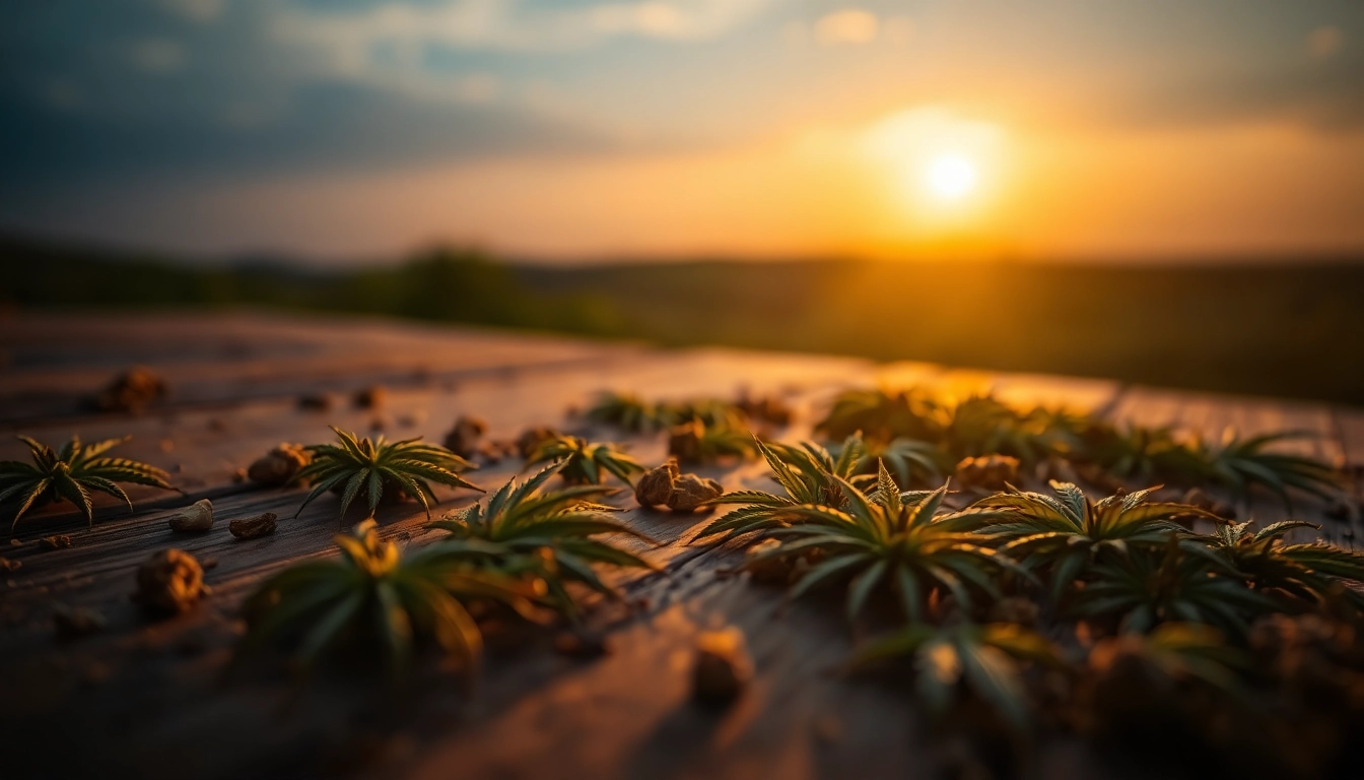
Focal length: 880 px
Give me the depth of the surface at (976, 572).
Around 0.258 m.
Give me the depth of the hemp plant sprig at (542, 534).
Around 0.274 m.
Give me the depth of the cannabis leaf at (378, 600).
Around 0.231 m.
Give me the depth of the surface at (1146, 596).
Around 0.259 m.
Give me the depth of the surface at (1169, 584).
Around 0.258 m.
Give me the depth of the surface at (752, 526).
Around 0.318 m.
